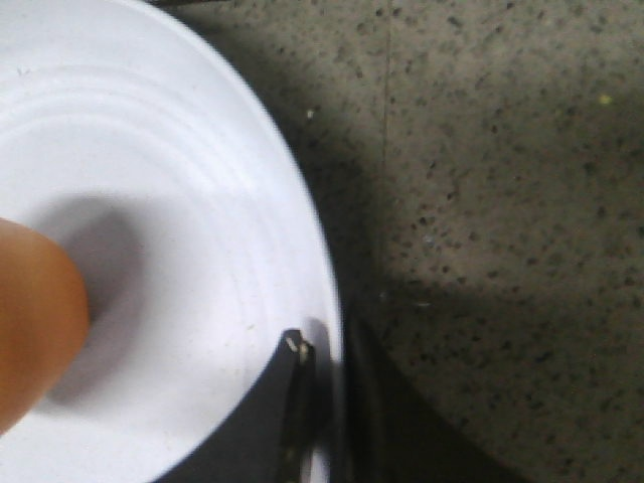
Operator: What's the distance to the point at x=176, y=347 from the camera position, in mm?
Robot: 145 millimetres
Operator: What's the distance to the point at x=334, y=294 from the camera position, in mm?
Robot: 115 millimetres
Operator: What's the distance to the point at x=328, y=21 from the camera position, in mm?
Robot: 149 millimetres
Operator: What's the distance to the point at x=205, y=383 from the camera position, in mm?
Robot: 140 millimetres
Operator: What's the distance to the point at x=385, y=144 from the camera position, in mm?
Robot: 140 millimetres
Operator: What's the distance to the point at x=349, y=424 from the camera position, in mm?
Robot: 75 millimetres
